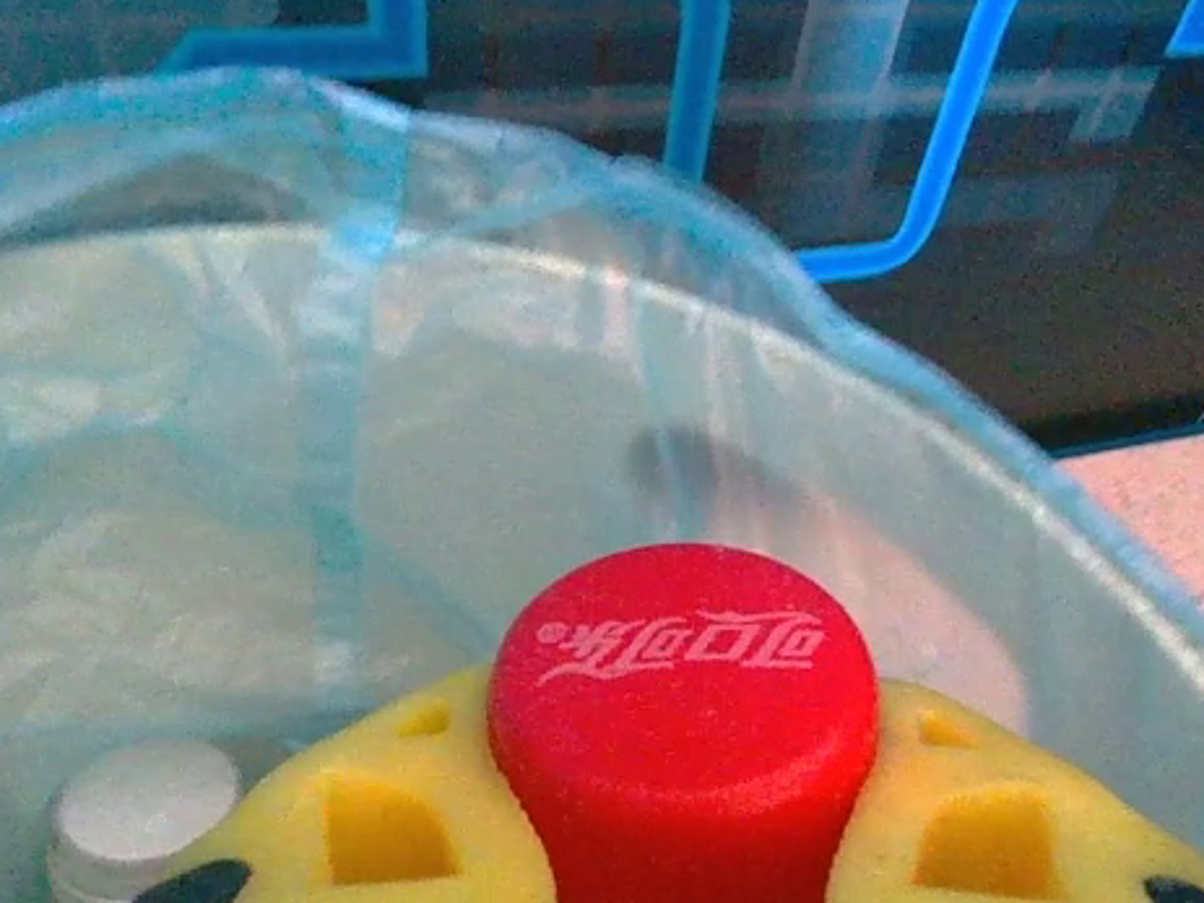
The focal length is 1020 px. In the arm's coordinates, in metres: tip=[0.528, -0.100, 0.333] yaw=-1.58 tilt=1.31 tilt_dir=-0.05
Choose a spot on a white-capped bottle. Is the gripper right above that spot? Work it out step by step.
White-capped bottle: pixel (144, 818)
Going straight down, the gripper lands at: (689, 758)
Offset right in the image: about -0.093 m
Offset up in the image: about 0.046 m (measured in the arm's xy plane; from this camera angle, the point appears below the landing spot)
Image right, in the arm's axes = (cos(yaw), sin(yaw)) = (cos(-1.58), sin(-1.58)) = (-0.009, -1.000)
Image up, in the arm's axes = (-sin(yaw), cos(yaw)) = (1.000, -0.009)
Move = offset right * image right + offset up * image up = -0.093 * (-0.009, -1.000) + 0.046 * (1.000, -0.009) = (0.047, 0.093) m
Target = tip + move = (0.528, -0.100) + (0.047, 0.093) = (0.575, -0.007) m
Distance to move = sqrt(0.047^2 + 0.093^2) = 0.104 m
Lined up (within 0.02 m)? 0.104 >= 0.02, so no
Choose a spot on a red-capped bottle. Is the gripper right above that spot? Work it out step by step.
Red-capped bottle: pixel (682, 714)
Going straight down, the gripper lands at: (689, 758)
Offset right in the image: about -0.004 m
Offset up in the image: about -0.008 m (measured in the arm's xy plane; from this camera angle, the point appears above the landing spot)
Image right, in the arm's axes = (cos(yaw), sin(yaw)) = (cos(-1.58), sin(-1.58)) = (-0.009, -1.000)
Image up, in the arm's axes = (-sin(yaw), cos(yaw)) = (1.000, -0.009)
Move = offset right * image right + offset up * image up = -0.004 * (-0.009, -1.000) + (-0.008) * (1.000, -0.009) = (-0.008, 0.004) m
Target = tip + move = (0.528, -0.100) + (-0.008, 0.004) = (0.520, -0.096) m
Distance to move = sqrt((-0.008)^2 + 0.004^2) = 0.009 m
Lined up (within 0.02 m)? 0.009 < 0.02, so yes
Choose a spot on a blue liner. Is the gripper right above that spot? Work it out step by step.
Blue liner: pixel (341, 261)
Going straight down, the gripper lands at: (689, 758)
Offset right in the image: about -0.057 m
Offset up in the image: about 0.094 m
Image right, in the arm's axes = (cos(yaw), sin(yaw)) = (cos(-1.58), sin(-1.58)) = (-0.009, -1.000)
Image up, in the arm's axes = (-sin(yaw), cos(yaw)) = (1.000, -0.009)
Move = offset right * image right + offset up * image up = -0.057 * (-0.009, -1.000) + 0.094 * (1.000, -0.009) = (0.095, 0.056) m
Target = tip + move = (0.528, -0.100) + (0.095, 0.056) = (0.623, -0.044) m
Distance to move = sqrt(0.095^2 + 0.056^2) = 0.110 m
Lined up (within 0.02 m)? 0.110 >= 0.02, so no
